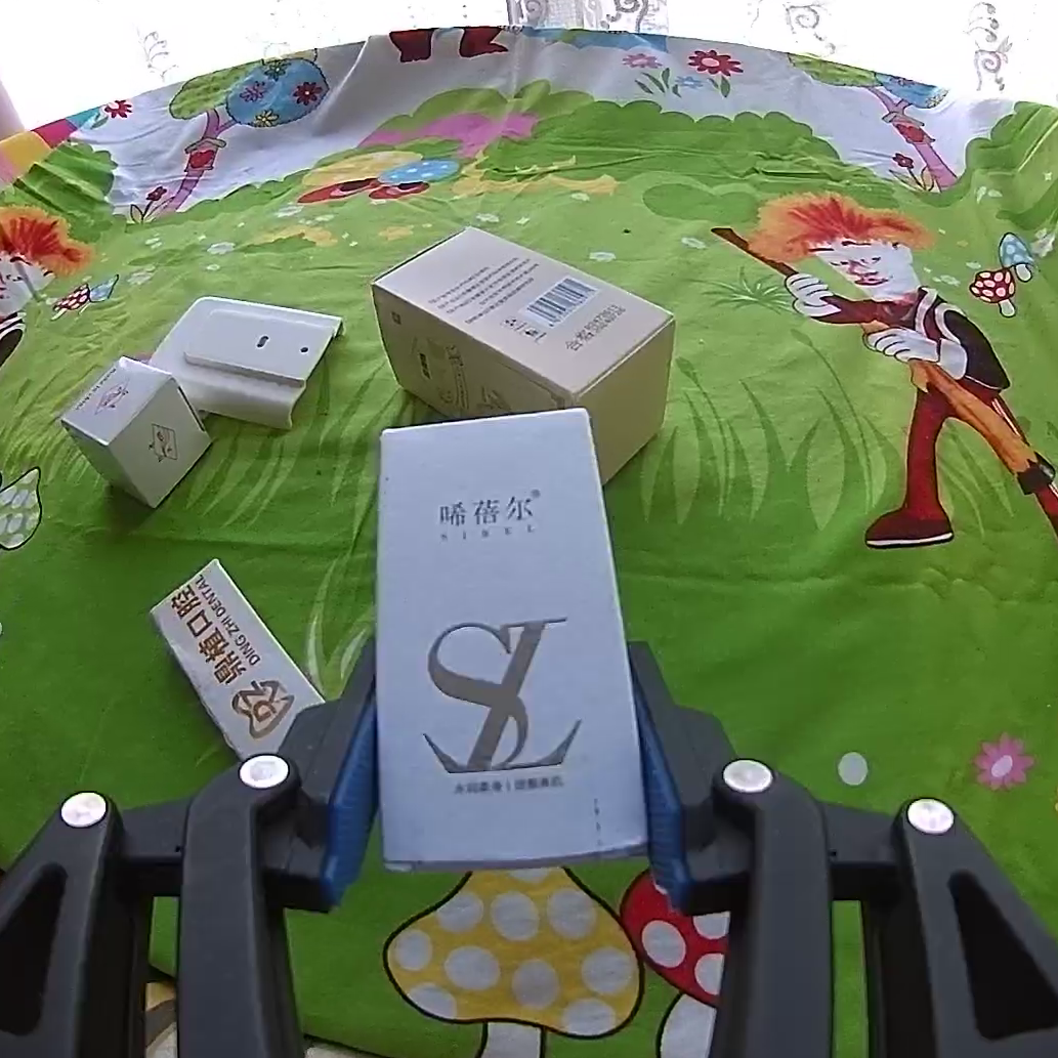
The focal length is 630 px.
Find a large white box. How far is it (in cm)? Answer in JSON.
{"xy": [502, 673], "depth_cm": 9.6}
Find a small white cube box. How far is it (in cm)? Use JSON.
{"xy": [138, 432], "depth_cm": 20.7}
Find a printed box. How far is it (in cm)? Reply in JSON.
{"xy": [491, 326], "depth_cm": 19.0}
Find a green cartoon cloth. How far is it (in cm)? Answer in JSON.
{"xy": [935, 524], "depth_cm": 18.8}
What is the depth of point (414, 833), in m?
0.085
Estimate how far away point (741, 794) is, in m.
0.070
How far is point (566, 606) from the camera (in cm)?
10.0
